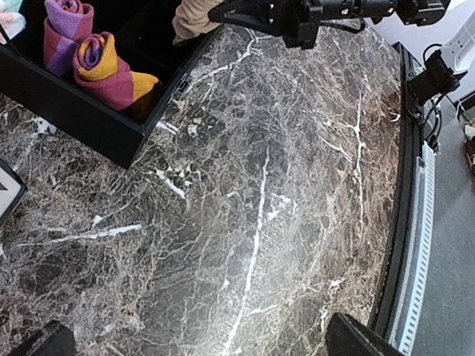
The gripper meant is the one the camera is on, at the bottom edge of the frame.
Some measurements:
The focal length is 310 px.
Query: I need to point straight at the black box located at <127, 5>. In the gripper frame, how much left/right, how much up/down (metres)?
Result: Left 0.085 metres, up 0.136 metres
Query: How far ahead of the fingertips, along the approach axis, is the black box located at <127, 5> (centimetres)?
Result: 32.4 centimetres
